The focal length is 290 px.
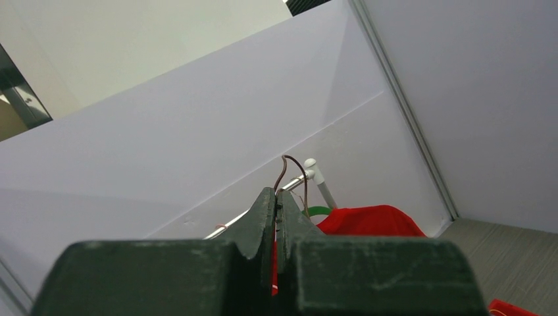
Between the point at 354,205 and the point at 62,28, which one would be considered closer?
the point at 62,28

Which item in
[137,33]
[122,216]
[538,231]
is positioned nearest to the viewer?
[122,216]

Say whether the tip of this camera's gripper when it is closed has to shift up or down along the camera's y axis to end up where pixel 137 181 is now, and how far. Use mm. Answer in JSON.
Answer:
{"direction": "down", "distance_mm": 37}

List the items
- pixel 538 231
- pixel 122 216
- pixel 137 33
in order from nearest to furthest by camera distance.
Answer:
pixel 122 216
pixel 137 33
pixel 538 231

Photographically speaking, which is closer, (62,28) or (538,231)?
(62,28)

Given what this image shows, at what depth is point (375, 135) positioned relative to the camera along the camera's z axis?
1005 mm

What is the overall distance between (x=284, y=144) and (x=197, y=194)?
297 mm

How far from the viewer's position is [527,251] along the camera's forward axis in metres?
0.810

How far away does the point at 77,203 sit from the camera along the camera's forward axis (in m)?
0.668

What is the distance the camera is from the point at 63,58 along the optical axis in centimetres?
72.7

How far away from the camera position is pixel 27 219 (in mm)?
631

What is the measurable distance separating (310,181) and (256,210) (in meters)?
0.765

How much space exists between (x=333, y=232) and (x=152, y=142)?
512mm

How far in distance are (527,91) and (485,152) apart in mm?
228

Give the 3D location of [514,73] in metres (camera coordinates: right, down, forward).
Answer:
(0.610, -0.223, 0.726)

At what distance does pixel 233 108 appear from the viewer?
2.695 ft

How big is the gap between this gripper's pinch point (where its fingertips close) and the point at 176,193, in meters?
0.664

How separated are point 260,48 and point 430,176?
79.3cm

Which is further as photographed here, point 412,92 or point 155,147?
point 412,92

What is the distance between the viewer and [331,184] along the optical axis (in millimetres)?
930

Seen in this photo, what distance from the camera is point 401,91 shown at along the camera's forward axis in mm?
1041

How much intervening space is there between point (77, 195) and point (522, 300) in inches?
43.83

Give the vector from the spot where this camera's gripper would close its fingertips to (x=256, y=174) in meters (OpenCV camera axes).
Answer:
(-0.063, 0.024, 0.688)

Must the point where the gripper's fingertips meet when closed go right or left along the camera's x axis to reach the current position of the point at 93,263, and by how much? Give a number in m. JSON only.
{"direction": "left", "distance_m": 0.019}

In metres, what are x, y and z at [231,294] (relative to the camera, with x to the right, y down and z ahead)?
(-0.007, 0.021, 0.044)

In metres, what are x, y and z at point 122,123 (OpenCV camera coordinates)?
(-0.395, -0.092, 0.712)

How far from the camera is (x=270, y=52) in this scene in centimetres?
87.0
